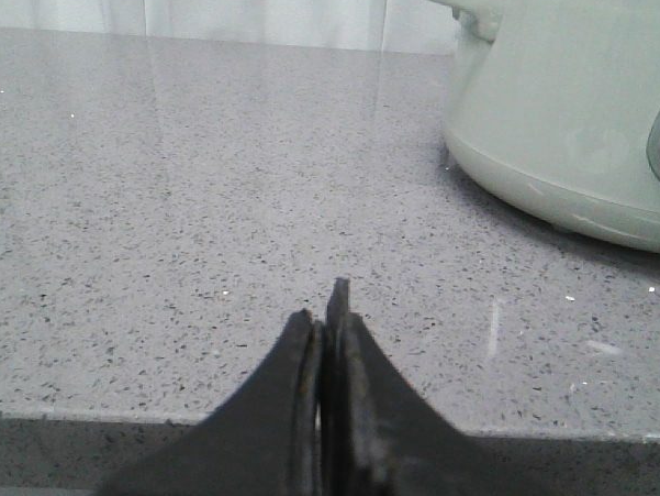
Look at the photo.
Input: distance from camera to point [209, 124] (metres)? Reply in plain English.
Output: Relative to the camera, point [209, 124] sits at a depth of 0.434 metres.
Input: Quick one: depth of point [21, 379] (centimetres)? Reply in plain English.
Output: In this image, the depth of point [21, 379] is roughly 19.1 centimetres.
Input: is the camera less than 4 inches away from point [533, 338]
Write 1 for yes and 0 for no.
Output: 0
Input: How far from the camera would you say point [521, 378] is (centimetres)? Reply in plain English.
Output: The distance from the camera to point [521, 378] is 20.3 centimetres.
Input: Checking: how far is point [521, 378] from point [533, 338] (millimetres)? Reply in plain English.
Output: Measured point to point, point [521, 378] and point [533, 338] are 26 millimetres apart.
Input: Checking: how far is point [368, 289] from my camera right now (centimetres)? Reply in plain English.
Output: From the lens, point [368, 289] is about 24.7 centimetres away.
